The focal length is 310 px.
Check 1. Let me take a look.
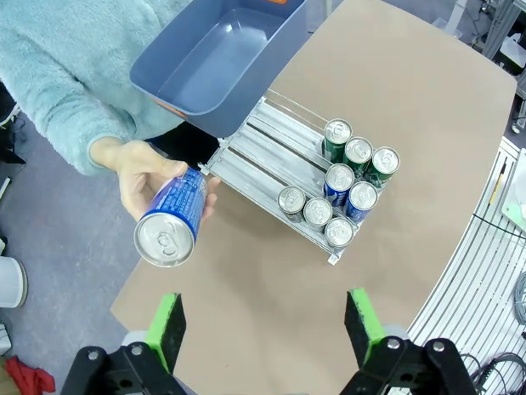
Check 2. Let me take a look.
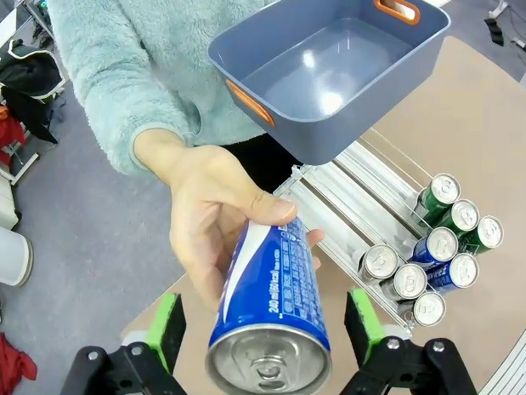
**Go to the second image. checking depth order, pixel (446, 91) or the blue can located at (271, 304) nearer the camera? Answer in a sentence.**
That would be the blue can located at (271, 304).

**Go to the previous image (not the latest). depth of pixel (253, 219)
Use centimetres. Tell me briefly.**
Depth: 68.4 centimeters.

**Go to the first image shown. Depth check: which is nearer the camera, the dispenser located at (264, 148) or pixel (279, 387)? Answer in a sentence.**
Pixel (279, 387) sits closer.

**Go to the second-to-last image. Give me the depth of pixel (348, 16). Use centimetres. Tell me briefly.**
Approximately 77.5 centimeters.

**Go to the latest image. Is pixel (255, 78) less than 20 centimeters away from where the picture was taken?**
No

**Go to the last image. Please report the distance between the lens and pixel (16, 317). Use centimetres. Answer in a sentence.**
I'd estimate 158.4 centimeters.

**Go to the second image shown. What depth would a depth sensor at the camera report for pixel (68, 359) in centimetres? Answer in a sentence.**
That's 142.3 centimeters.

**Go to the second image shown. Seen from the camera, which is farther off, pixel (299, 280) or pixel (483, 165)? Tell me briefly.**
Probably pixel (483, 165).

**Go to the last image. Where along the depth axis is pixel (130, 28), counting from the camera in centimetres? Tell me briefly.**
Close to 36.2 centimeters.

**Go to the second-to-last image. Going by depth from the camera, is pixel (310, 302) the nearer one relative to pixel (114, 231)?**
Yes

